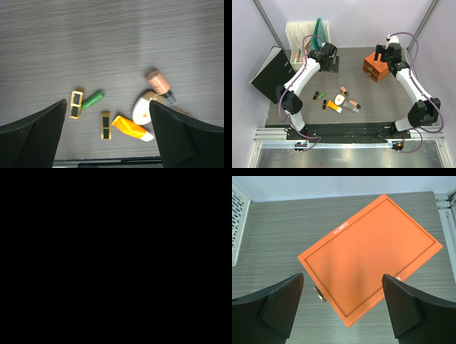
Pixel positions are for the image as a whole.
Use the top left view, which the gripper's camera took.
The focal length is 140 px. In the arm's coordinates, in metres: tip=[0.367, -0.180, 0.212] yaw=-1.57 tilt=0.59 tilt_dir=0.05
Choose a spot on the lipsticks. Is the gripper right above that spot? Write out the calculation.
Lipsticks: pixel (76, 104)
Going straight down, the gripper lands at: (112, 69)
Gap right in the picture ≈ -0.090 m
Gap up in the picture ≈ -0.087 m
Picture right, in the arm's axes = (cos(yaw), sin(yaw)) = (cos(-1.57), sin(-1.57)) = (0.001, -1.000)
Picture up, in the arm's axes = (-sin(yaw), cos(yaw)) = (1.000, 0.001)
Move = gap right * picture right + gap up * picture up = -0.090 * (0.001, -1.000) + (-0.087) * (1.000, 0.001) = (-0.087, 0.090) m
Goal = tip + move = (0.367, -0.180) + (-0.087, 0.090) = (0.280, -0.090) m
Length of the move = sqrt((-0.087)^2 + 0.090^2) = 0.125 m
Lined up (within 0.02 m)? 0.125 >= 0.02, so no
